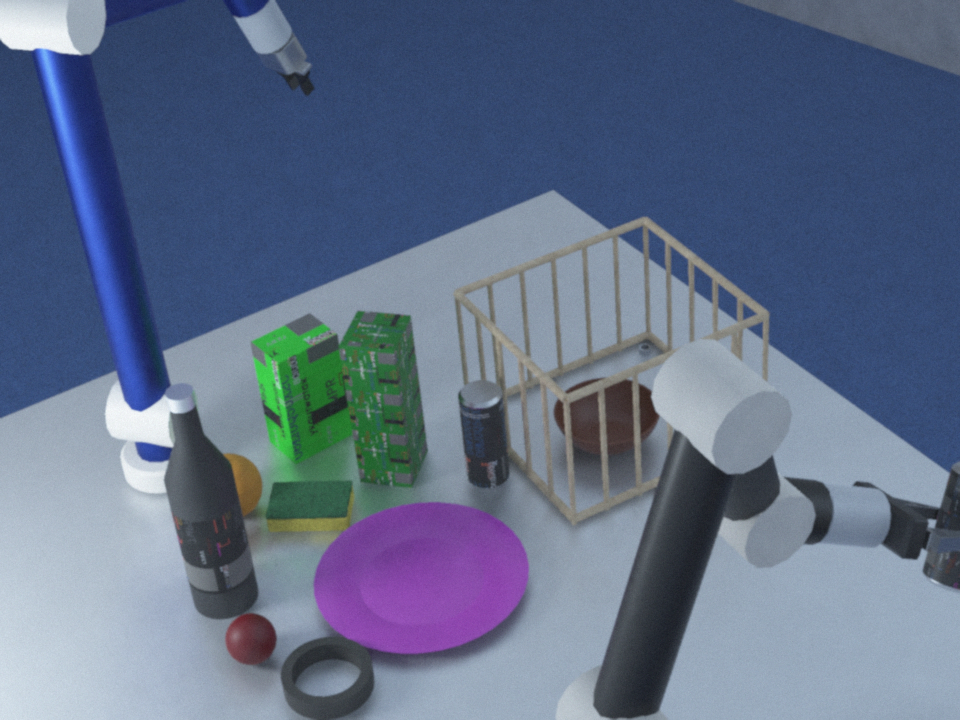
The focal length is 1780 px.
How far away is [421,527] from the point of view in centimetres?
212.3

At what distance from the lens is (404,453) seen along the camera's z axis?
7.092 ft

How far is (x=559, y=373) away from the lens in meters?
2.35

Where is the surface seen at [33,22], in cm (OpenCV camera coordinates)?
(-46.1, -34.9, 184.3)

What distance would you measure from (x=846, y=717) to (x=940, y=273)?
91.75 inches

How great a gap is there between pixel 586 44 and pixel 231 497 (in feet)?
10.84

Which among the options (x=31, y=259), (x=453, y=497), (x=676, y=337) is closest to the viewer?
(x=453, y=497)

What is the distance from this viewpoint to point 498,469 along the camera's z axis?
2.16 m

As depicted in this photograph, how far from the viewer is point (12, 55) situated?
5.28 meters

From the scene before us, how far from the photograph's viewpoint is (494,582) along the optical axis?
6.689 feet

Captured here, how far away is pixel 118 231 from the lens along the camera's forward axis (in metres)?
2.02

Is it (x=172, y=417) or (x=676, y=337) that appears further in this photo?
(x=676, y=337)

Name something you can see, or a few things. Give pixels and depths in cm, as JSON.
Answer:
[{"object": "sponge", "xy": [310, 506], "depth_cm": 214.2}]

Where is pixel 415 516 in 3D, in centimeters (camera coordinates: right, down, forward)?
(-7.7, 18.7, 213.5)

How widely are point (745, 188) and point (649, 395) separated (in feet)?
7.28

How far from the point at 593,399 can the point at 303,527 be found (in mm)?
408

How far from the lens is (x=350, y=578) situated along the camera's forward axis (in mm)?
2064

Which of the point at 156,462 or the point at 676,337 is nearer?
the point at 156,462
